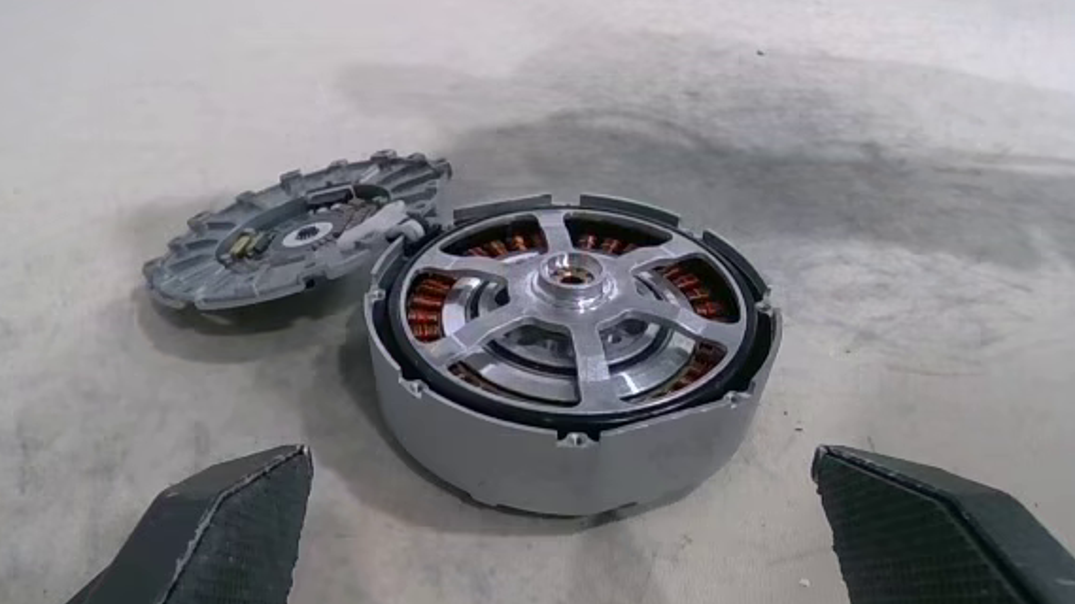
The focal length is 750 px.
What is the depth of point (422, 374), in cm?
14.6
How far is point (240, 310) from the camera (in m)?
0.191
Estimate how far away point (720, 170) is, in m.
0.253
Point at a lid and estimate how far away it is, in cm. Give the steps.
Pixel: (293, 234)
Edge pixels: (147, 286), (450, 174)
Apparent size = sqrt((450 - 147)^2 + (286 - 174)^2) = 323 px
True size ≈ 8.8 cm
Distance = focal length * true size / apparent size = 750 * 8.8 / 323 = 20.4 cm
